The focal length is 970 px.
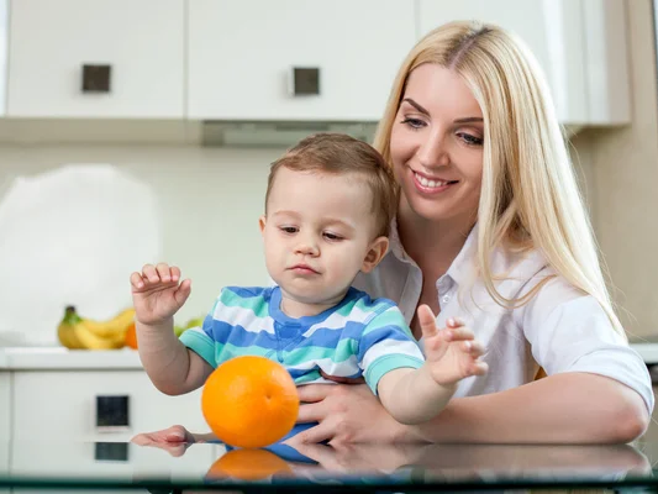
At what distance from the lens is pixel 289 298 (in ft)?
3.92

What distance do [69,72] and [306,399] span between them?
2097 mm

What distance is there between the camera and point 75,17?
2947 millimetres

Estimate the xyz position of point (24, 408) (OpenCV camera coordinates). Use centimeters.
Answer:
(-82, 43, 261)

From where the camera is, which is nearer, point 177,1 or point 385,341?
point 385,341

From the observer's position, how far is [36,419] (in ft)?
8.52

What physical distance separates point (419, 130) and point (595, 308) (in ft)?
1.21

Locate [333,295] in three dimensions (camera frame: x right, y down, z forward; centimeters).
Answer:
(1, 6, 116)

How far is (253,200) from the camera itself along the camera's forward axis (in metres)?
3.29

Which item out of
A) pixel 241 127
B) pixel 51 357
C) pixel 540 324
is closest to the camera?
pixel 540 324

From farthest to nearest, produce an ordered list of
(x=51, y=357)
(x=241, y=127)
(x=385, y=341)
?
(x=241, y=127), (x=51, y=357), (x=385, y=341)

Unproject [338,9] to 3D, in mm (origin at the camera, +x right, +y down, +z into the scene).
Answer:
(31, -742, 3030)

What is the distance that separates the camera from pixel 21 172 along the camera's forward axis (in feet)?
10.6

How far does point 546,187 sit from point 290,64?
1693 mm

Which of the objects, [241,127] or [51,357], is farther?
[241,127]

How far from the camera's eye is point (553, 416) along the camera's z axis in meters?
1.09

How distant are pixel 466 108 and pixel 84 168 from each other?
7.00ft

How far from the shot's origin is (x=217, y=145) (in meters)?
3.30

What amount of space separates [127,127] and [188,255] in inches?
18.8

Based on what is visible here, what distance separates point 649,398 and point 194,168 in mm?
2340

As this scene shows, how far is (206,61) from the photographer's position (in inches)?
117

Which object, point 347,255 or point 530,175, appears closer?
point 347,255

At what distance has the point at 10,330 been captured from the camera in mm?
3150
